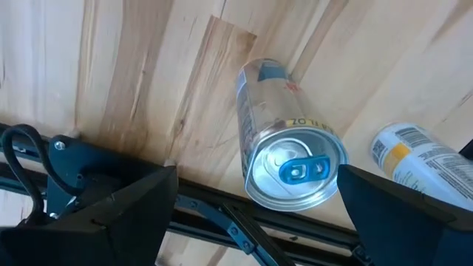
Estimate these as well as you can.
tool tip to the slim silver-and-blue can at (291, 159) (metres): 0.018
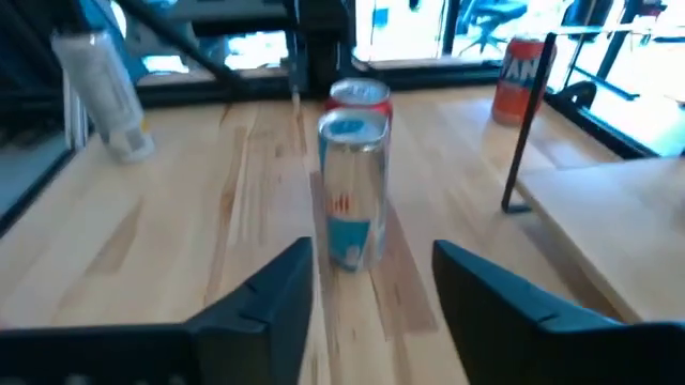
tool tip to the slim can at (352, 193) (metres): 0.151
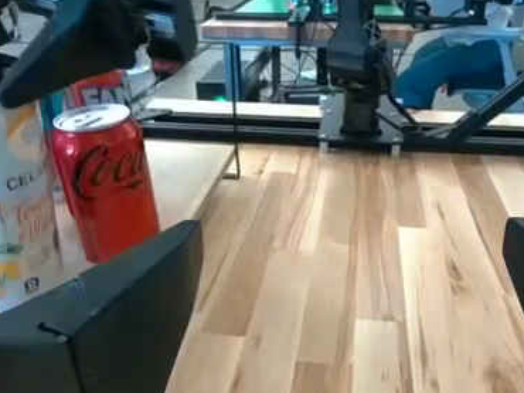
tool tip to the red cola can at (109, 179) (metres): 0.283
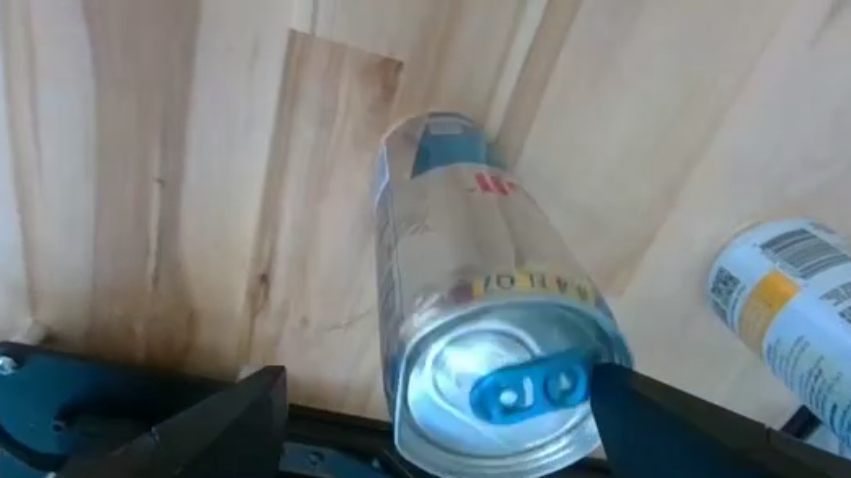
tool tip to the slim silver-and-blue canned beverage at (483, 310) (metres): 0.020
